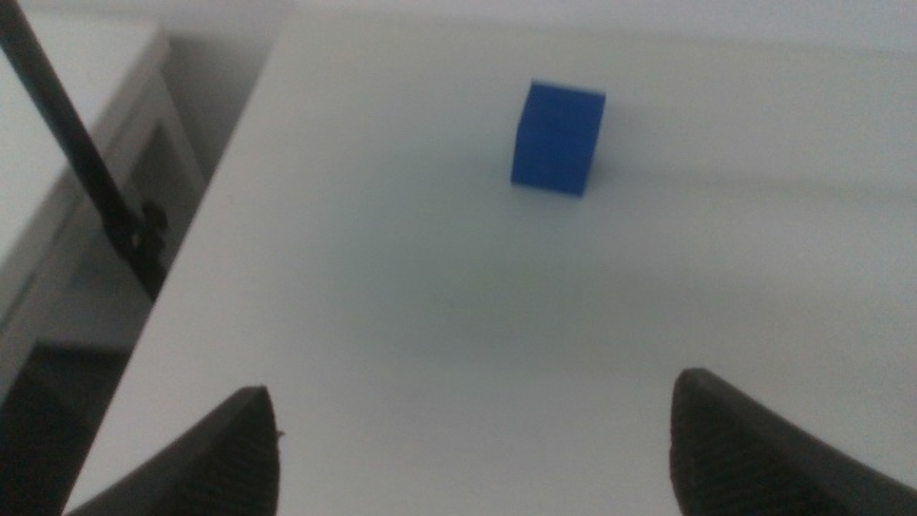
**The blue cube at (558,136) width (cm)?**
Best guess: 4.5 centimeters.

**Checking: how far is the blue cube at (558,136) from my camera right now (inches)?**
Depth: 14.7 inches.

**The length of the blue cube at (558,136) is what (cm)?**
I'd put the blue cube at (558,136) at 6.5 centimeters.

